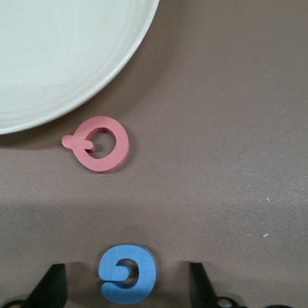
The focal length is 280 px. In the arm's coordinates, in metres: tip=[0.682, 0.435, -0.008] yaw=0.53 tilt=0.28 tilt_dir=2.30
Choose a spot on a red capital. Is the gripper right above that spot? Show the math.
Red capital: at (98, 143)
Going straight down, the gripper lands at: (127, 273)
Gap right in the image ~ -0.015 m
Gap up in the image ~ 0.077 m
Image right, in the arm's axes = (cos(yaw), sin(yaw)) = (cos(0.53), sin(0.53)) = (0.863, 0.506)
Image up, in the arm's axes = (-sin(yaw), cos(yaw)) = (-0.506, 0.863)
Move = gap right * image right + gap up * image up = -0.015 * (0.863, 0.506) + 0.077 * (-0.506, 0.863) = (-0.052, 0.059) m
Goal = tip + move = (0.682, 0.435) + (-0.052, 0.059) = (0.630, 0.494) m
Length of the move = sqrt((-0.052)**2 + 0.059**2) = 0.079 m
Lined up (within 0.02 m)? 0.079 >= 0.02, so no
